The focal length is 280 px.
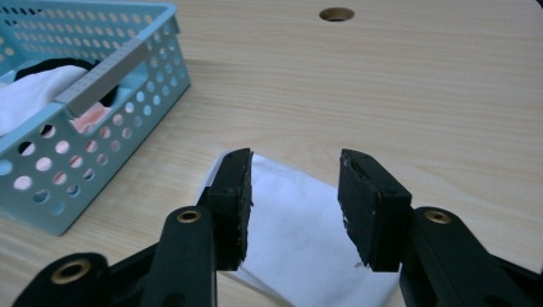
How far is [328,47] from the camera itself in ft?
1.10

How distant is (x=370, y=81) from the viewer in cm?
28.4

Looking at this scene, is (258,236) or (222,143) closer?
(258,236)

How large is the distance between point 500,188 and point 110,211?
28.4 centimetres

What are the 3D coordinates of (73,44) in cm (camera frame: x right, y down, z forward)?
(-23.6, -13.2, 33.0)

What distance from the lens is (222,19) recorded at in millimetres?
417

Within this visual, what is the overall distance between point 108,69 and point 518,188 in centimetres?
29.4

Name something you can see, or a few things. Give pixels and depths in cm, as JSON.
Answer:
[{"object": "cloth", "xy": [301, 224], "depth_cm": 18.6}]

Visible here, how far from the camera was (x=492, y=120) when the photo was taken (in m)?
0.23

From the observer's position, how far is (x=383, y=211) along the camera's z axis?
0.236 feet

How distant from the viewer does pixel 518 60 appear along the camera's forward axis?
286 millimetres

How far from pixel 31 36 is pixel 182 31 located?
0.18 meters

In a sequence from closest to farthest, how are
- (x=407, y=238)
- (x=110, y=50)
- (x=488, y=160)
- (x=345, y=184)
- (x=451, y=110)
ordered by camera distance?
(x=407, y=238) < (x=345, y=184) < (x=488, y=160) < (x=451, y=110) < (x=110, y=50)

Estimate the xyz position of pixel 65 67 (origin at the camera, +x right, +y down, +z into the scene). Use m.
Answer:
(-0.204, -0.087, 0.276)

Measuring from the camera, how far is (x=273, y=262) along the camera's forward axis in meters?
0.17

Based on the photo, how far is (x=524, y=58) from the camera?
0.29m

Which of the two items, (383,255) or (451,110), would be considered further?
(451,110)

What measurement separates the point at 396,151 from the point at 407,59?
140 millimetres
